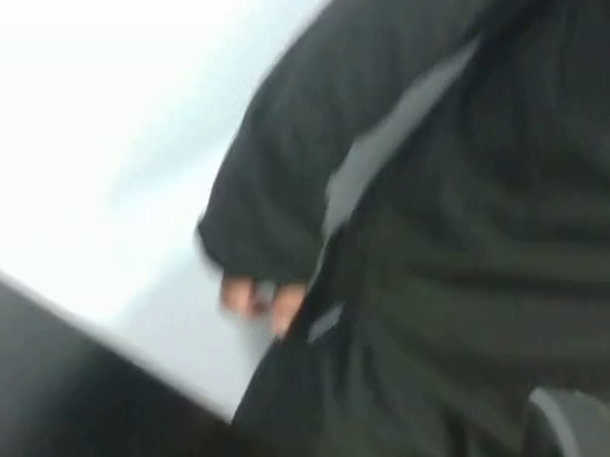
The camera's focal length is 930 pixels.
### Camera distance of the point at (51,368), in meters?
0.524m.

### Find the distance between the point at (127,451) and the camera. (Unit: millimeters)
491mm.

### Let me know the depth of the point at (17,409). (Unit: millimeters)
471mm.

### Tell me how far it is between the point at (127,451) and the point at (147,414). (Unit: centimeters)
4.6cm.

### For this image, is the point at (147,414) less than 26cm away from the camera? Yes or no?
No.

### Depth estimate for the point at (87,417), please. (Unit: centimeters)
49.9cm.

